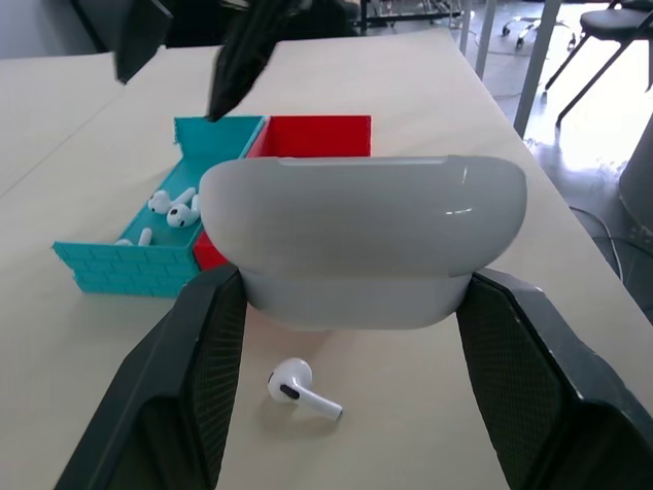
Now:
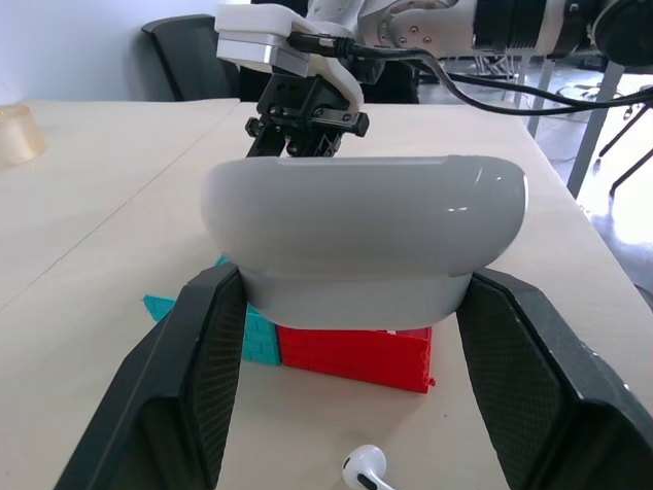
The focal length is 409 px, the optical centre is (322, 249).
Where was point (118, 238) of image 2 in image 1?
[35, 196]
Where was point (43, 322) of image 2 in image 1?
out of view
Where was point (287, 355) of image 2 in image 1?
hidden
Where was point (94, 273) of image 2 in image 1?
[7, 233]
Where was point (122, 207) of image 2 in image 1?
[37, 165]
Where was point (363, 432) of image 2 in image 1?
[292, 352]
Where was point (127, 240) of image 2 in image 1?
[44, 197]
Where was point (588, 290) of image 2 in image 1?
hidden
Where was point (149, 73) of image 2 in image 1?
[65, 26]
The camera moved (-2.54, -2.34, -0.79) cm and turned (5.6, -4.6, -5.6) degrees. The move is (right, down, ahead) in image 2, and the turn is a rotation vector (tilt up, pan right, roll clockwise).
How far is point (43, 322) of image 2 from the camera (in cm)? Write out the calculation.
Match in image 1: out of view, so can't triangulate
Depth ≈ 29.0 cm
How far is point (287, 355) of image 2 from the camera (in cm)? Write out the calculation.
Match in image 1: hidden, so can't triangulate
Depth ≈ 23.2 cm
